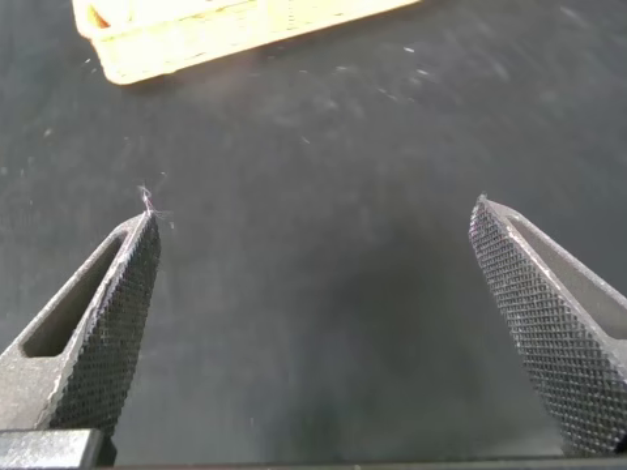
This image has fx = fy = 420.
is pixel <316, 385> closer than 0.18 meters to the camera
no
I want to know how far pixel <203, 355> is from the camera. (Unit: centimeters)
Pixel <203, 355> sits about 33.4 centimeters away.
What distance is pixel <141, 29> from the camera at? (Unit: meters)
Approximately 0.412 meters.
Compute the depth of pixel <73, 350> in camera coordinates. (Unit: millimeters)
That's 73 millimeters.
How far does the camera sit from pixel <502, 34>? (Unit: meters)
The depth is 0.487 meters.
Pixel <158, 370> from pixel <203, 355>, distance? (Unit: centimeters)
~3.7 centimeters
